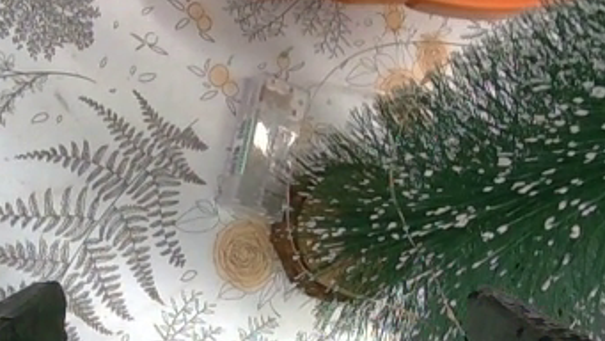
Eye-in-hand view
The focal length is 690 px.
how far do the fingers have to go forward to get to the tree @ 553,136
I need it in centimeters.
4.8 centimeters
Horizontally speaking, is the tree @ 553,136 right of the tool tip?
yes
